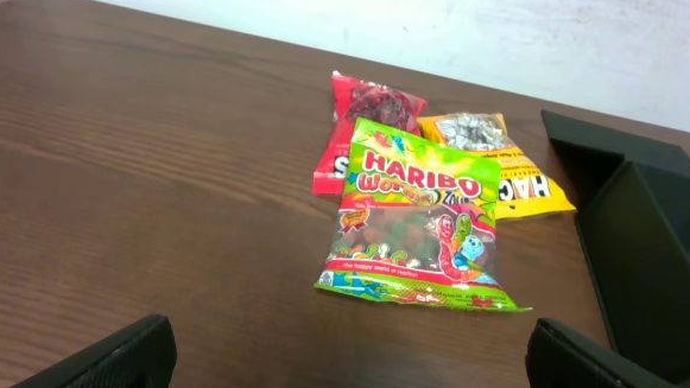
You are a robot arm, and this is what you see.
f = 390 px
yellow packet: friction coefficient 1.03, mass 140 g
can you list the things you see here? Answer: three sweet packets, a wooden table, a black box-like object, gripper fingers
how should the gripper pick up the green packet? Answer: gently pinch it, without squeezing hard
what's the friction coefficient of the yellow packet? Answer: 1.03
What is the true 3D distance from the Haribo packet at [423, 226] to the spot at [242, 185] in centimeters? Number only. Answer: 15.9
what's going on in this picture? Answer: a gripper is over a brown wooden table with a green haribo bag lying in front of a red packet and a yellow one, and a black object off to the right.
